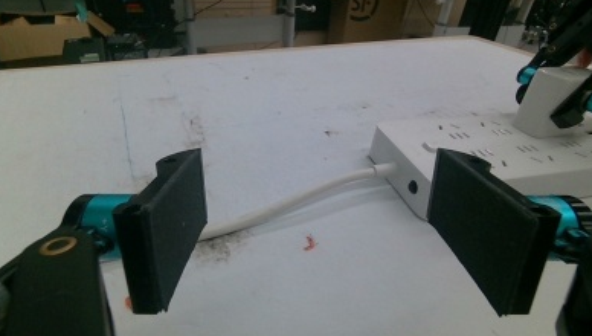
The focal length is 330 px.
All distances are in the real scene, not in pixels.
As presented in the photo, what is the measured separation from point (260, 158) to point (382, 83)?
0.232m

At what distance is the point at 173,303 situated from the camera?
161mm

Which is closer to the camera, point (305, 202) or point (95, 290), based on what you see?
point (95, 290)

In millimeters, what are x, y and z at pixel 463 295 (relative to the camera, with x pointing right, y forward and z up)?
(89, 178, -68)

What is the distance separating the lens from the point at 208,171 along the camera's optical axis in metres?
0.250

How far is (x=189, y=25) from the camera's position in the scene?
1.682 m

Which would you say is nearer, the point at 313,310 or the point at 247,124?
the point at 313,310

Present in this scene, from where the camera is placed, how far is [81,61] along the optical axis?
4.266 feet

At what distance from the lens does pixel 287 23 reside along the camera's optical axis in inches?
76.29

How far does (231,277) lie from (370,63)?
404mm

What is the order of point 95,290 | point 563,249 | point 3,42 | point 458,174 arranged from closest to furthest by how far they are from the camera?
point 95,290, point 563,249, point 458,174, point 3,42

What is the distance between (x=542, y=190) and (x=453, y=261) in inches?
3.74

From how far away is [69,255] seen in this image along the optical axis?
2.33 inches

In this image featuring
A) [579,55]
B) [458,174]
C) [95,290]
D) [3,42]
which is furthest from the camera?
[3,42]

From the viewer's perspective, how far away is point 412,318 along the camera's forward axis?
165 millimetres

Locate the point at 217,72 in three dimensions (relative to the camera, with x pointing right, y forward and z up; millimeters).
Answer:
(-100, 418, 121)

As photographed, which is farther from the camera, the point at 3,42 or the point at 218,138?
the point at 3,42

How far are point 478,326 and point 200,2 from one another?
254.3 centimetres

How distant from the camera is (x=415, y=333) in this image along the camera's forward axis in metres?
0.158

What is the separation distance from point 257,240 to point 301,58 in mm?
353

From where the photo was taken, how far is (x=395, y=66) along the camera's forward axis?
48.8 cm

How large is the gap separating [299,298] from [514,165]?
17.6 cm

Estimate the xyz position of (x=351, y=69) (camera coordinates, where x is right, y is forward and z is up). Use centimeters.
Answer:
(7.7, 46.3, 13.7)
